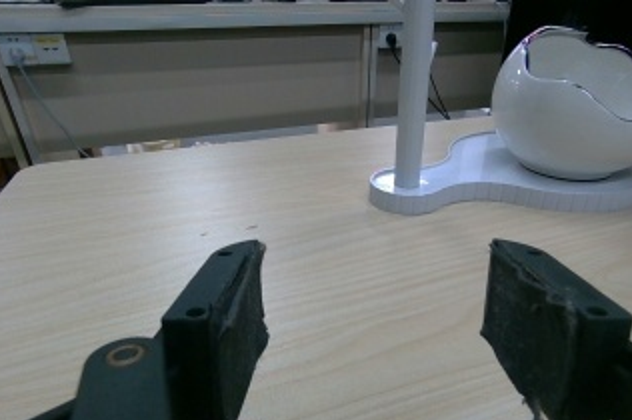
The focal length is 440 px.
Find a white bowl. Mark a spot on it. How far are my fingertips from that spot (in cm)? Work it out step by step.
Where the fingertips would meet: at (377, 269), depth: about 11.4 cm
White bowl: at (589, 107), depth: about 29.6 cm
Ahead = object depth - fingertip depth = 29.6 - 11.4 = 18.2 cm
Right of the fingertips: about 16.1 cm
Down from the fingertips: about -9.9 cm
Total distance = sqrt(ahead^2 + right^2 + down^2) = sqrt(18.2^2 + 16.1^2 + (-9.9)^2) = 26.2 cm
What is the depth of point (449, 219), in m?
0.320
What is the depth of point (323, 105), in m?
1.684
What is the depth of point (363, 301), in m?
0.236
